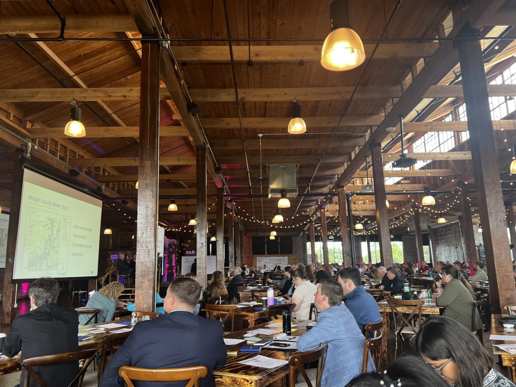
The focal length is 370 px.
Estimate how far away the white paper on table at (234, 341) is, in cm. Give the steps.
Endpoints: (223, 339), (245, 340)
Real size ≈ 18.9 cm
Apparent size = sqrt((245 - 223)^2 + (340 - 339)^2) = 22 px
Depth = focal length * real size / apparent size = 370 * 18.9 / 22 = 317.9 cm
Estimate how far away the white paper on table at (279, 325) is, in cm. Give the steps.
Endpoints: (266, 325), (297, 325)
Real size ≈ 33.1 cm
Apparent size = 297 - 266 = 31 px
Depth = focal length * real size / apparent size = 370 * 33.1 / 31 = 395.1 cm
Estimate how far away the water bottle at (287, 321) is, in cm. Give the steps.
Endpoints: (287, 310), (287, 335)
Real size ≈ 22.9 cm
Apparent size = 335 - 310 = 25 px
Depth = focal length * real size / apparent size = 370 * 22.9 / 25 = 338.9 cm
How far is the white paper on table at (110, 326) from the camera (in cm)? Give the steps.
Endpoints: (96, 325), (127, 325)
Real size ≈ 35.2 cm
Apparent size = 127 - 96 = 31 px
Depth = focal length * real size / apparent size = 370 * 35.2 / 31 = 420.1 cm
